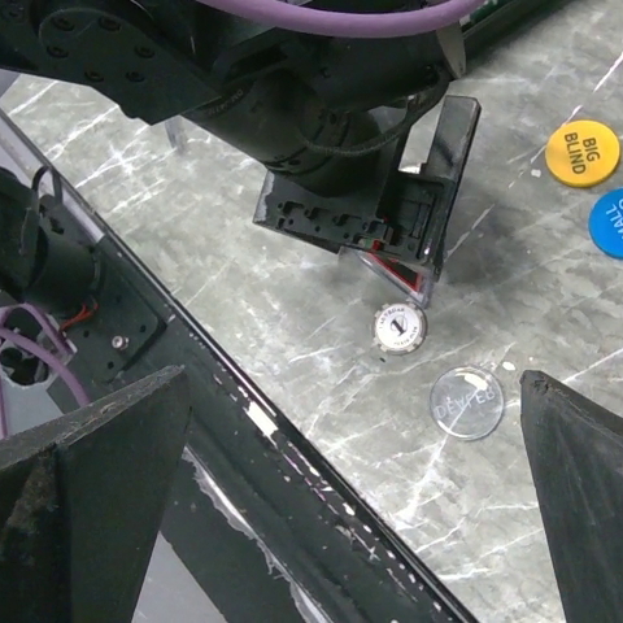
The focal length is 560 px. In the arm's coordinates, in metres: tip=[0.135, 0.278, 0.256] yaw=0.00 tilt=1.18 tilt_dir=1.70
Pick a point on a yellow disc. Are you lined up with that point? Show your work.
Yellow disc: pixel (583, 146)
Going straight down, the gripper lands at: (480, 437)
Error right in the picture ≈ 0.085 m
Error up in the picture ≈ 0.200 m
Picture right, in the arm's axes = (cos(yaw), sin(yaw)) = (cos(0.00), sin(0.00)) = (1.000, 0.000)
Picture up, in the arm's axes = (-sin(yaw), cos(yaw)) = (0.000, 1.000)
Move = error right × picture right + error up × picture up = 0.085 × (1.000, 0.000) + 0.200 × (0.000, 1.000) = (0.085, 0.200) m
Target = tip + move = (0.135, 0.278) + (0.085, 0.200) = (0.220, 0.478) m
Distance to move = √(0.085² + 0.200²) = 0.217 m
Lined up (within 0.02 m)? 0.217 ≥ 0.02, so no
